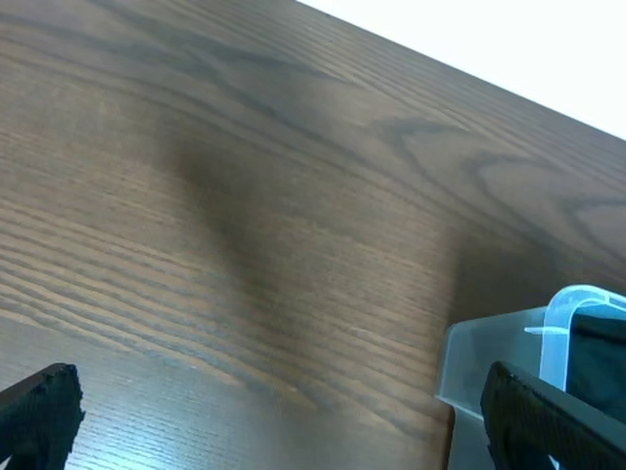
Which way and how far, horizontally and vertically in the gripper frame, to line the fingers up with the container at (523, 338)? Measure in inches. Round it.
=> Move 6 inches right and 4 inches down.
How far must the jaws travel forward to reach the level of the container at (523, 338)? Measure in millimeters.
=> 135 millimeters.
